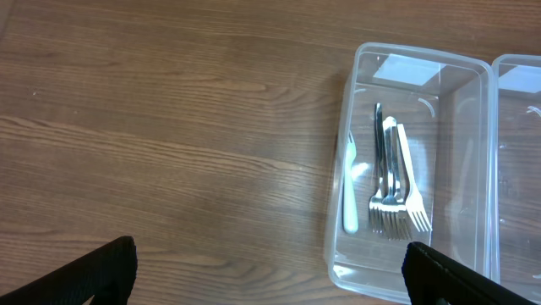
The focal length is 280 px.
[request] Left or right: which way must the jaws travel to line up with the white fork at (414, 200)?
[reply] Right.
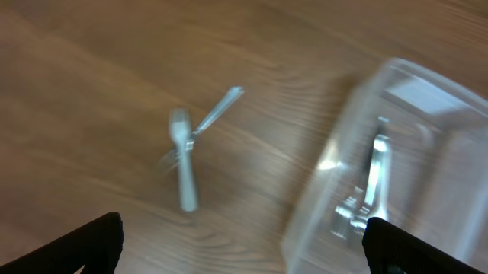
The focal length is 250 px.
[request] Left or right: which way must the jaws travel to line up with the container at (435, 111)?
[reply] Right.
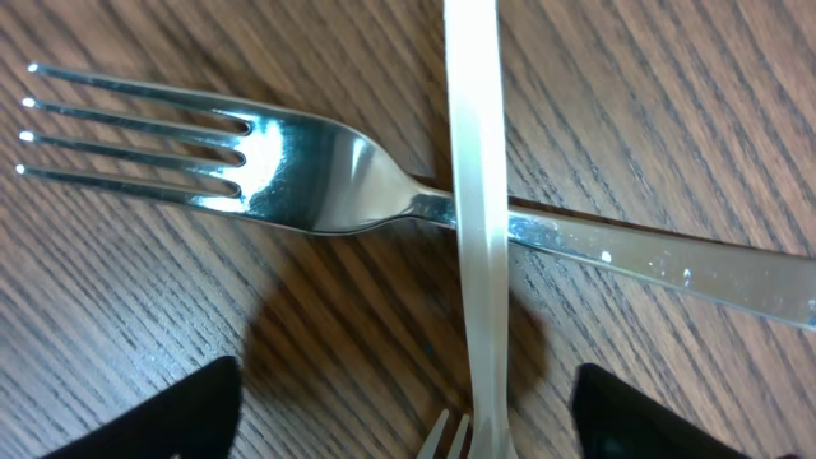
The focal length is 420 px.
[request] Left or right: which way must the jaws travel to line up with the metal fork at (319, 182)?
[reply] Left.
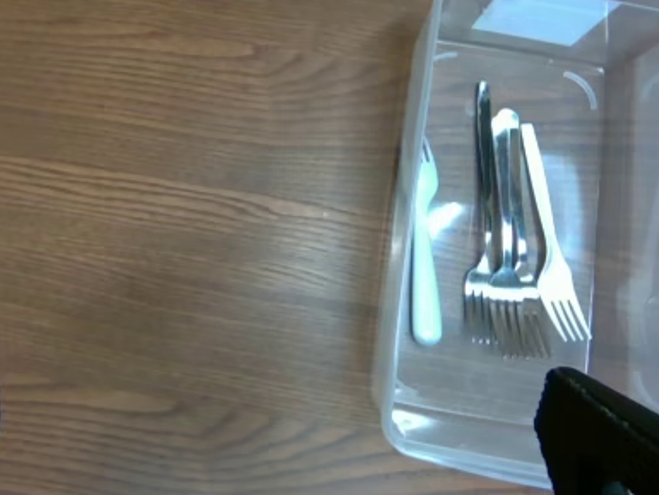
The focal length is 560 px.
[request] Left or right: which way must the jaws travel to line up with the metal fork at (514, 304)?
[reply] Right.
